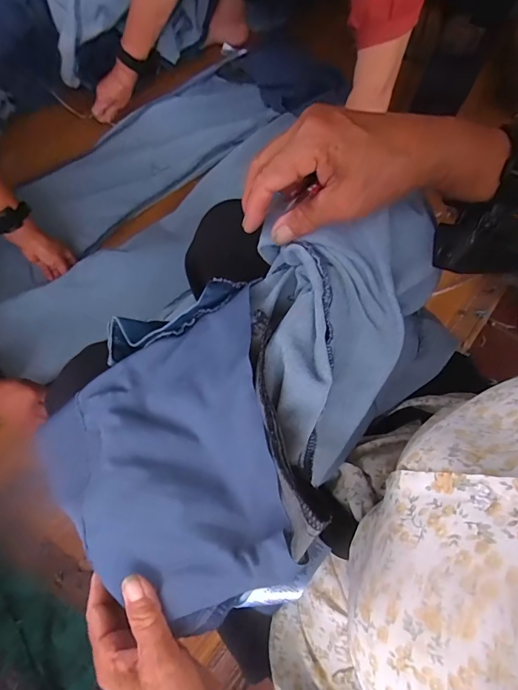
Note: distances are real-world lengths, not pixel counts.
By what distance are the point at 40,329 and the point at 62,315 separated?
0.05 meters

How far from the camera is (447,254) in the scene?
0.30 metres

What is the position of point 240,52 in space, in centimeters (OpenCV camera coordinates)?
(-4.8, -68.7, 111.9)

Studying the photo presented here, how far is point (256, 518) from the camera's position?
238 millimetres

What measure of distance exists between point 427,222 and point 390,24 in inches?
21.60

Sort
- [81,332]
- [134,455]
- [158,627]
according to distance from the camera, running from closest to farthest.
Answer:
1. [158,627]
2. [134,455]
3. [81,332]

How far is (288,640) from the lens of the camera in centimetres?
29.4

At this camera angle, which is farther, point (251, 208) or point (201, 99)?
point (201, 99)

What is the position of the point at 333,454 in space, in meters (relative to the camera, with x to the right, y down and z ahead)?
(0.052, 0.080, 0.284)

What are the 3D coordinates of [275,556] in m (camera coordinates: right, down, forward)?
(0.009, 0.119, 0.215)

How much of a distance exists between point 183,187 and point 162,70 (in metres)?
0.31

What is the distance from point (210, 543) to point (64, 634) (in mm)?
649

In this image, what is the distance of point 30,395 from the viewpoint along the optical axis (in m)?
0.70

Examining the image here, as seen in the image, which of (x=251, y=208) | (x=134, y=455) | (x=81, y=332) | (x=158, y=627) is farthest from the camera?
(x=81, y=332)

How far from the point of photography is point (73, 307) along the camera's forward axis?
2.656 feet

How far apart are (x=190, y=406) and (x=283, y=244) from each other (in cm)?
13.7

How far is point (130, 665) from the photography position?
23.0 cm

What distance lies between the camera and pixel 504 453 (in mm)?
222

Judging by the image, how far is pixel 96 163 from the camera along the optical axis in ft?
3.28

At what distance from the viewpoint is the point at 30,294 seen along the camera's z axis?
2.616 ft

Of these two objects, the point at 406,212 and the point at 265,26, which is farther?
the point at 265,26

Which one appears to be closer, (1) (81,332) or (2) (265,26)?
(1) (81,332)
